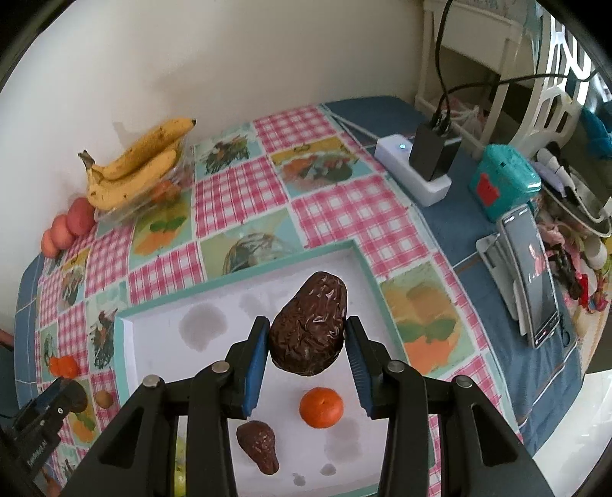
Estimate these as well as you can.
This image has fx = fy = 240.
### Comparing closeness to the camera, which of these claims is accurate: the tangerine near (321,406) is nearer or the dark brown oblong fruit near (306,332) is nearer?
The dark brown oblong fruit is nearer

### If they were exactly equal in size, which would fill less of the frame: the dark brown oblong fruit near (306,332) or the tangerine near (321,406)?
The tangerine

